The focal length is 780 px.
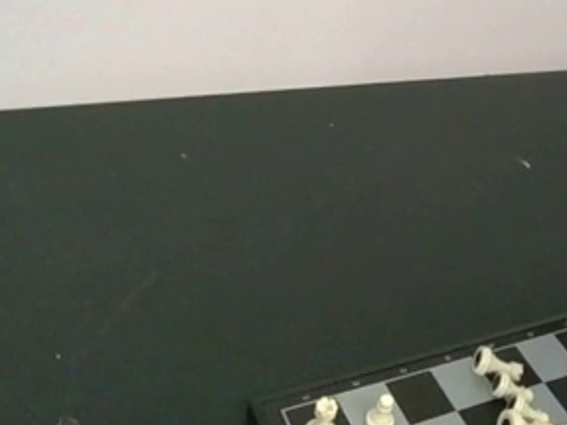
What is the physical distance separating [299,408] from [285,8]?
400 millimetres

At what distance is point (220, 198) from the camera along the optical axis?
0.585 meters

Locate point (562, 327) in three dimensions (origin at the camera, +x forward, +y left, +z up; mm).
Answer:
(498, -186, -77)

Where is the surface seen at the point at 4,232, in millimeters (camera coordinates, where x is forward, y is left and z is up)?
(532, 181, -13)

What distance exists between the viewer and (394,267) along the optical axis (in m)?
0.547

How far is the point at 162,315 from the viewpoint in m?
0.490

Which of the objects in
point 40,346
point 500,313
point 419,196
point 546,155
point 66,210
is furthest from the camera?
point 546,155

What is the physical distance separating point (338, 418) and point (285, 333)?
0.079m

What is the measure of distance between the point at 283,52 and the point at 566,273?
333mm

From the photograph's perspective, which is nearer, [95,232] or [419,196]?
[95,232]

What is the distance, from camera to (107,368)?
0.454 metres

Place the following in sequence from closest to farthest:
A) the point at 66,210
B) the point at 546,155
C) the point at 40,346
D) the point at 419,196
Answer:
the point at 40,346 < the point at 66,210 < the point at 419,196 < the point at 546,155

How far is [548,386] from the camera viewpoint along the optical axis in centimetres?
45.7

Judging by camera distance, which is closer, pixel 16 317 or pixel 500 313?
pixel 16 317

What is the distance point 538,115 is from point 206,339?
43.4cm

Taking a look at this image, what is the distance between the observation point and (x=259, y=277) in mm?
523

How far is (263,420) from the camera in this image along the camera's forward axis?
420mm

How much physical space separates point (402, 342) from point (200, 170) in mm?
215

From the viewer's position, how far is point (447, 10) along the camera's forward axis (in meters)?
0.762

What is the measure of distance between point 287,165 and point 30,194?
0.192 m

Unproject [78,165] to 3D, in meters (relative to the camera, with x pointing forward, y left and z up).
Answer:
(0.597, 0.151, 0.035)

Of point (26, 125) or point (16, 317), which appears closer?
point (16, 317)

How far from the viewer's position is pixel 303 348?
0.479 m
